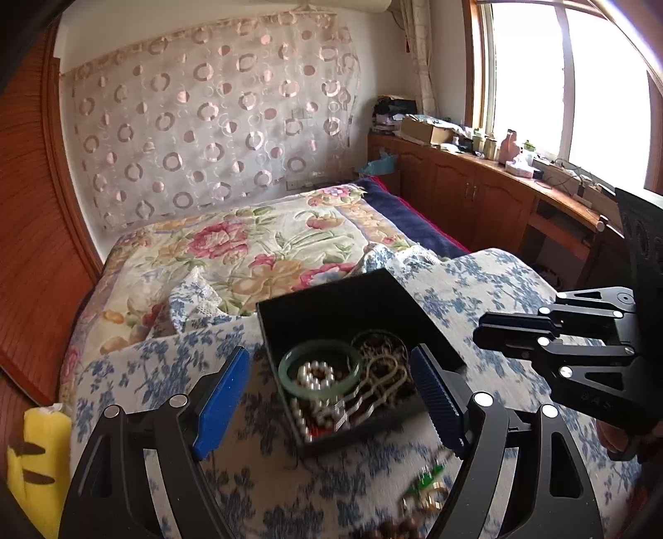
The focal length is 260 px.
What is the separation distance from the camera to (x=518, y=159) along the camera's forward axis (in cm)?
100.7

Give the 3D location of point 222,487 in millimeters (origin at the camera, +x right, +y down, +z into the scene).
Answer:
(-84, 159, 136)

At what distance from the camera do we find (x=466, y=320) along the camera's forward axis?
26.2cm

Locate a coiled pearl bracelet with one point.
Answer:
(314, 375)

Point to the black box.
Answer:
(331, 299)

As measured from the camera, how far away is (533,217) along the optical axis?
3.049ft

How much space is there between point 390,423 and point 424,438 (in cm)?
3.9

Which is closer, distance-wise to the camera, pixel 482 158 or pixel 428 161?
pixel 482 158

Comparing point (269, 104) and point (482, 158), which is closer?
point (482, 158)

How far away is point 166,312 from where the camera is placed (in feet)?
1.901

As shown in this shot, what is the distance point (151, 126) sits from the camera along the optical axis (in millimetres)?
1210

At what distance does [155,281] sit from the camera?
30.55 inches

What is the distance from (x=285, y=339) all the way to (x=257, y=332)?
4.3 centimetres

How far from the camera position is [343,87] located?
1593 millimetres

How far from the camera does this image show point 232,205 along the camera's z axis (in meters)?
1.867

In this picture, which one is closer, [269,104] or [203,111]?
[203,111]

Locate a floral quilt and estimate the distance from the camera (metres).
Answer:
[257,248], 0.925 metres

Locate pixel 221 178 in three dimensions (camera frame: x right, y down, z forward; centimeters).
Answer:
(-84.0, -79.5, 170.3)

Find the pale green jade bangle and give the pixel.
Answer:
[286, 373]

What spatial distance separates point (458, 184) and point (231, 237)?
4.243 feet

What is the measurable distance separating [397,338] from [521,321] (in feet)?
0.392
